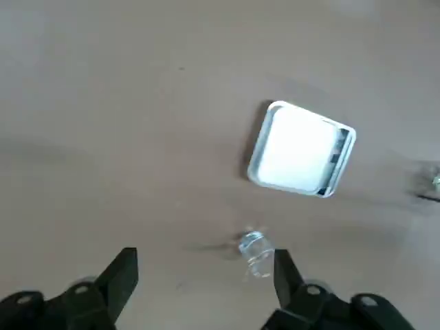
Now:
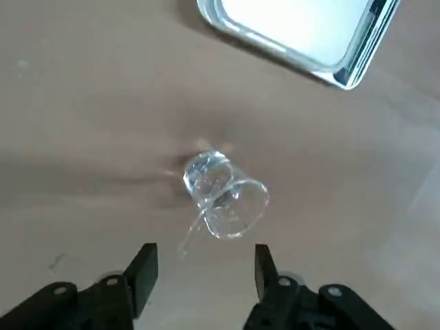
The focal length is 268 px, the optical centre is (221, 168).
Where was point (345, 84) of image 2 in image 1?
[324, 194]
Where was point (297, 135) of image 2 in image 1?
[300, 220]
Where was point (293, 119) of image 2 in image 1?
[297, 213]
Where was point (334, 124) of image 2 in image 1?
[323, 213]
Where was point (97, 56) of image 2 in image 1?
[207, 196]
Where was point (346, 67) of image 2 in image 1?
[322, 187]
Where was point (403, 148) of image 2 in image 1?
[377, 223]
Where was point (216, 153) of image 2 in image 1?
[257, 233]
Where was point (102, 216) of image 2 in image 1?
[200, 264]
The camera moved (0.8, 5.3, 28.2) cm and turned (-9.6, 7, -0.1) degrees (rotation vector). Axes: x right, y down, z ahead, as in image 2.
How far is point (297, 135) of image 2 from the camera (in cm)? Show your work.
Match in image 1: (300, 220)
Lens distortion: small
With the camera's turn undone = (300, 220) rotated by (9.6, -7, 0.1) degrees = (264, 174)
Disparity in y = 174 − 135 = 39 px
Pixels from centre = 174 − 168 = 6 px
Depth = (focal length × move down − pixels from centre × move ahead) / disparity = (268 × 5.3 − 6 × 28.2) / 39 = (1420.4 − 169.2) / 39 = 1251.2 / 39 = 32.1 cm
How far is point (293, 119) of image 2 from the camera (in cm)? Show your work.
Match in image 1: (297, 213)
Lens distortion: small
With the camera's turn undone = (297, 213) rotated by (9.6, -7, 0.1) degrees = (262, 167)
Disparity in y = 167 − 119 = 48 px
Pixels from centre = 167 − 168 = -1 px
Depth = (focal length × move down − pixels from centre × move ahead) / disparity = (268 × 5.3 − (-1) × 28.2) / 48 = (1420.4 − (-28.2)) / 48 = 1448.6 / 48 = 30.2 cm
